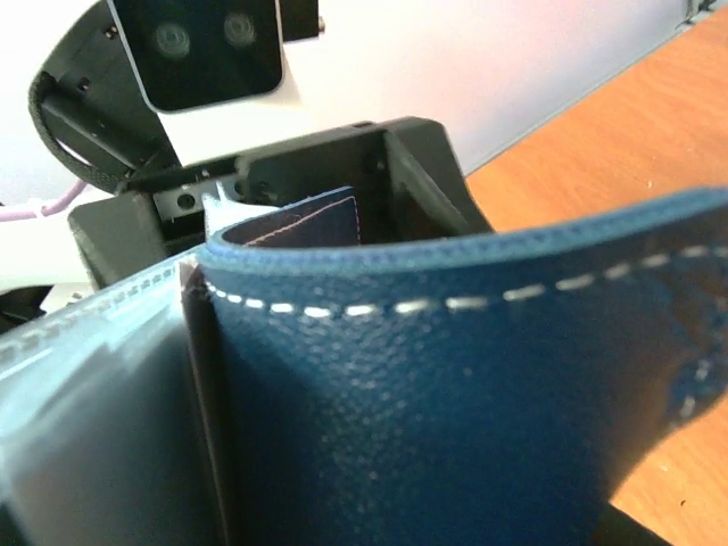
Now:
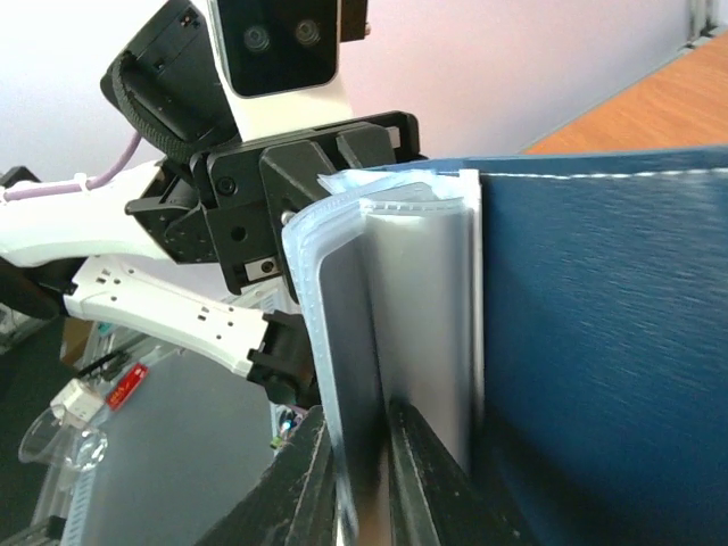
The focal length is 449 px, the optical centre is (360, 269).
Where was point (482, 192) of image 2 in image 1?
moved
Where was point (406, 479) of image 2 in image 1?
on the gripper
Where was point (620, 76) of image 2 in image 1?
[616, 58]
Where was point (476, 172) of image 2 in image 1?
moved
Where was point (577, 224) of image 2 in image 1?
moved
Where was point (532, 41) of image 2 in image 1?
[522, 26]
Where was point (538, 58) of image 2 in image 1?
[529, 44]
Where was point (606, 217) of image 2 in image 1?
moved
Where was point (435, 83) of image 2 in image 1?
[421, 76]
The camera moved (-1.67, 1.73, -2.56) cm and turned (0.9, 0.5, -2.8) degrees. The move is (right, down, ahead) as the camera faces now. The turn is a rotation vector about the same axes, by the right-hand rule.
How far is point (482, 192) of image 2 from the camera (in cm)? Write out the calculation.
In image 1: it moved, so can't triangulate
Estimated depth ≈ 8.5 cm
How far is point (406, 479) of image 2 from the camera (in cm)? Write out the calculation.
In image 1: it moves with the camera, so can't triangulate
Estimated depth ≈ 6.8 cm
